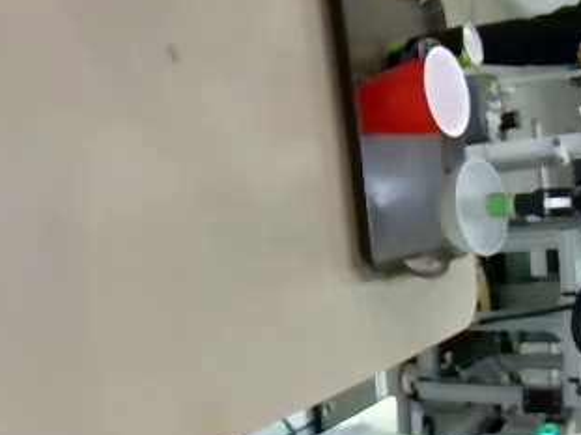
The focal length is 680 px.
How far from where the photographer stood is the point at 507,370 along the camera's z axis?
10.924 feet

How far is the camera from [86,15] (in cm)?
53.6

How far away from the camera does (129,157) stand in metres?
0.576

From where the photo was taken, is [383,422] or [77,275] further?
[383,422]

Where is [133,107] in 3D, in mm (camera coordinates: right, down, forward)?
(-137, -98, 581)

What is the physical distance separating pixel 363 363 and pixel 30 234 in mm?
576

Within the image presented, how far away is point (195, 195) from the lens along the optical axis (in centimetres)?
65.2

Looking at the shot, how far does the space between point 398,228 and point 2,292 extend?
61.3cm

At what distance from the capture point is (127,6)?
57.9 cm

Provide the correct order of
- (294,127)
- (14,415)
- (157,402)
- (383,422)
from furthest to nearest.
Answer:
(383,422) → (294,127) → (157,402) → (14,415)

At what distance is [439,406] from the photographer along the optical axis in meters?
3.316

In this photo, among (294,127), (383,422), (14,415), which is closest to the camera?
(14,415)

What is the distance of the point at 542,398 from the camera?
10.091 ft

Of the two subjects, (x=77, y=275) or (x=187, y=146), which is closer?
(x=77, y=275)

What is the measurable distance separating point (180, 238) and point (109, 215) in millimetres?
95

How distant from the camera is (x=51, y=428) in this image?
0.492 meters

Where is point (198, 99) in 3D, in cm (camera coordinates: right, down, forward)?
(-8.9, -11.7, 66.0)

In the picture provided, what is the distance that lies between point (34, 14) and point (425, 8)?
2.561ft

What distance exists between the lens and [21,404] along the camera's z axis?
0.468m

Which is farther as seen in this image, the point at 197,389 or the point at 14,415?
the point at 197,389

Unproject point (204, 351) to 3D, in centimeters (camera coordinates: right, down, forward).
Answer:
(-8.3, 13.3, 65.8)

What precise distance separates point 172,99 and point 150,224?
0.123 m

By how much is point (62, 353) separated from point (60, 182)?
13.7 cm
